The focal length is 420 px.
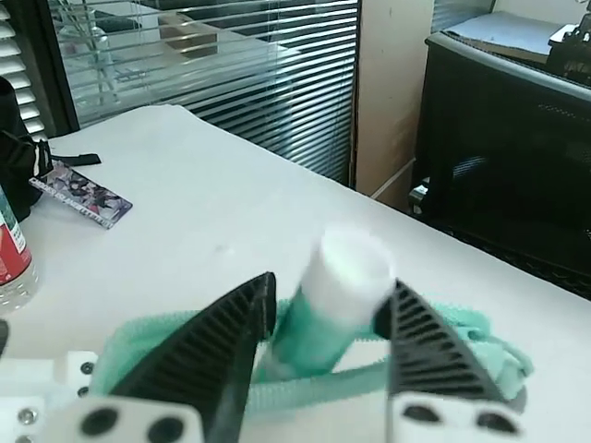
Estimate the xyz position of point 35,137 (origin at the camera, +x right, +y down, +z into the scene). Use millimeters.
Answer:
(-400, -126, 620)

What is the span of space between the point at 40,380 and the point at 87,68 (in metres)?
0.633

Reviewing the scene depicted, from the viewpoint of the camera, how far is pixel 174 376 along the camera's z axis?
3.52 inches

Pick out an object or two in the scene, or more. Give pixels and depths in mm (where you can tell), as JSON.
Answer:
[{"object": "mint-green pouch", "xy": [500, 364]}, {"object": "bottle", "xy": [10, 255]}, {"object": "small printed card", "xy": [81, 194], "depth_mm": 476}, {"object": "glue stick", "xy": [333, 276]}]

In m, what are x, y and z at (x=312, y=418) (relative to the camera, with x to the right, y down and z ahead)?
(0.006, 0.150, 0.318)

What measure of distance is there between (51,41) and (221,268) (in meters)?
0.407

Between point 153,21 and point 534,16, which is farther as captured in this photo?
point 534,16

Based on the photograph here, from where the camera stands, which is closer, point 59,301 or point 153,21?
point 59,301

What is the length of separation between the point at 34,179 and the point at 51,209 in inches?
1.81

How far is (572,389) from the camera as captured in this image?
356 millimetres

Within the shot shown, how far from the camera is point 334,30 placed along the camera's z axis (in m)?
1.062

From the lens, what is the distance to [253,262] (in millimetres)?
446

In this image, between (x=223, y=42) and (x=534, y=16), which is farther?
(x=534, y=16)

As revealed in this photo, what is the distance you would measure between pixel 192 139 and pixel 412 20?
0.845m

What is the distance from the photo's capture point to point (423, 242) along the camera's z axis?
497 millimetres

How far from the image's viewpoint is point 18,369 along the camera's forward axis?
0.457 feet

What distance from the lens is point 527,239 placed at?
599 mm

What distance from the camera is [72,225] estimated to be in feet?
1.538
